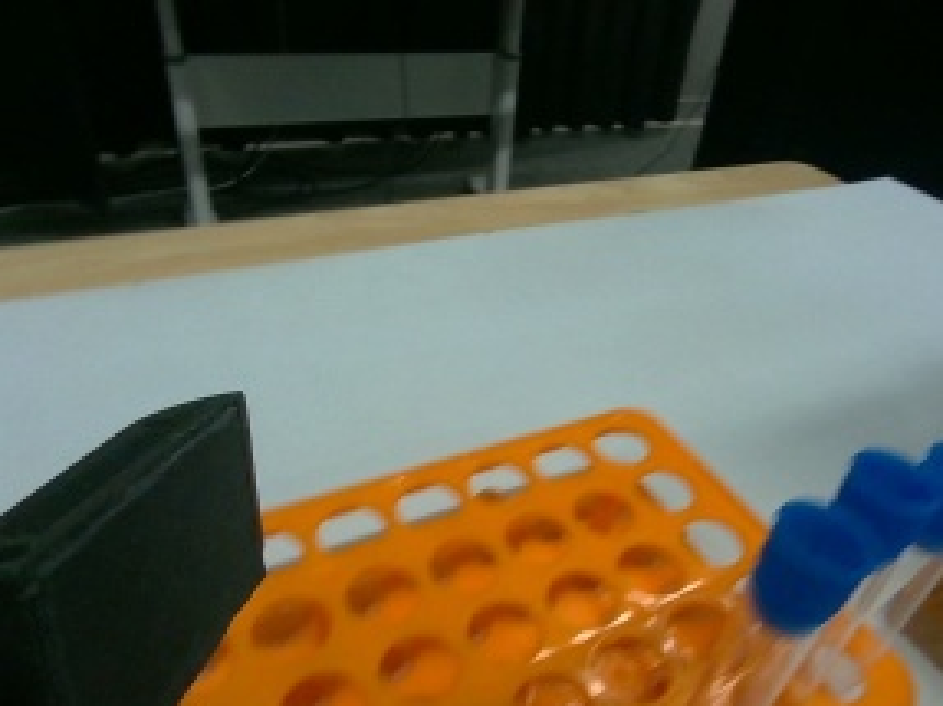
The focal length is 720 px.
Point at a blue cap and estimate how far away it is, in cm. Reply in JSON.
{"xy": [816, 550], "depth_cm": 10.9}
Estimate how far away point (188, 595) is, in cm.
7.2
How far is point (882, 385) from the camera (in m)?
0.368
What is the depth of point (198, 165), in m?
1.551
